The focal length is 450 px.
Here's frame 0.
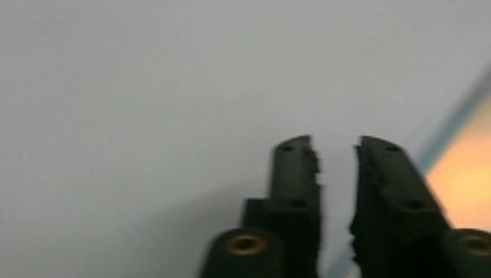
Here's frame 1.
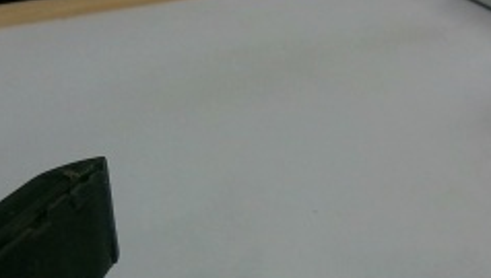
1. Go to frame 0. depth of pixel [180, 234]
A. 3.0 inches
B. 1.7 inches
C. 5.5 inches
C. 5.5 inches
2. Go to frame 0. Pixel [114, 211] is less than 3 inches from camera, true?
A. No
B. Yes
A. No
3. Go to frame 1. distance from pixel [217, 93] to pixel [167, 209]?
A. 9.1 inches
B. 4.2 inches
B. 4.2 inches
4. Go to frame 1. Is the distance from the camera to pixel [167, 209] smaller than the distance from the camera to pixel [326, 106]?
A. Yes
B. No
A. Yes
